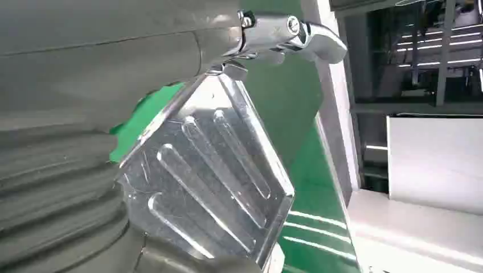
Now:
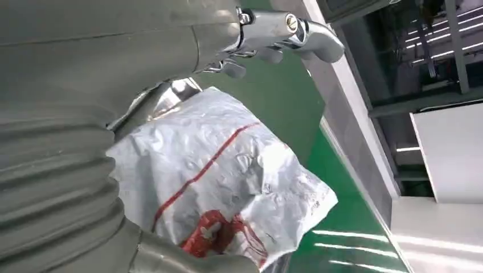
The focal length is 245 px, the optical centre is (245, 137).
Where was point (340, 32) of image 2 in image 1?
[342, 24]
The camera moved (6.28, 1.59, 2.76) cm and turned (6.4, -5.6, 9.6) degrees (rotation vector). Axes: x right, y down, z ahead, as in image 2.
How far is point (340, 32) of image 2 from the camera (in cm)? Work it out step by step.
In image 1: (342, 24)
Lens distortion: small
With the camera's turn undone = (342, 24) rotated by (-6.4, 5.6, -9.6) degrees = (347, 36)
Disparity in x = 347 − 340 = 7 px, too small to triangulate
Depth ≈ 239.7 cm
